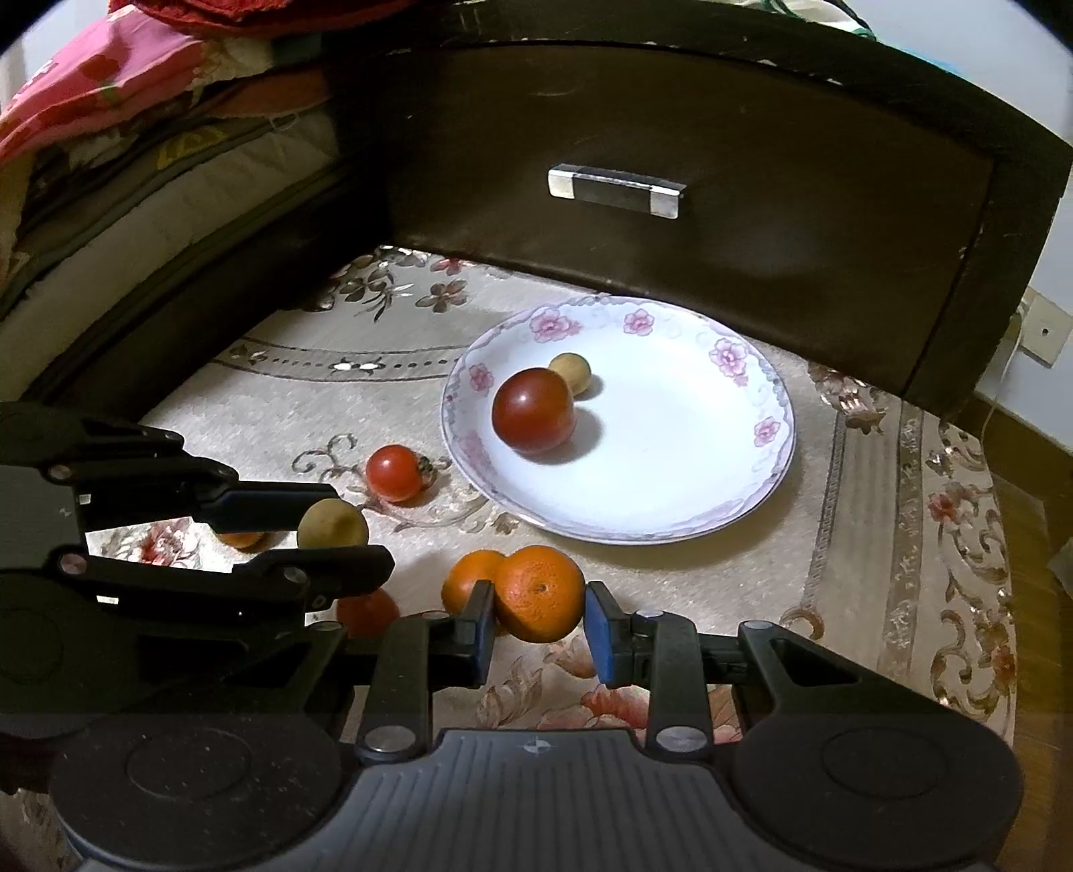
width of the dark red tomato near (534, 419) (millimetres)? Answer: 39 millimetres
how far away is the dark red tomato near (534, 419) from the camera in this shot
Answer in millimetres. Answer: 229 millimetres
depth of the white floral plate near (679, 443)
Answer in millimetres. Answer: 252 millimetres
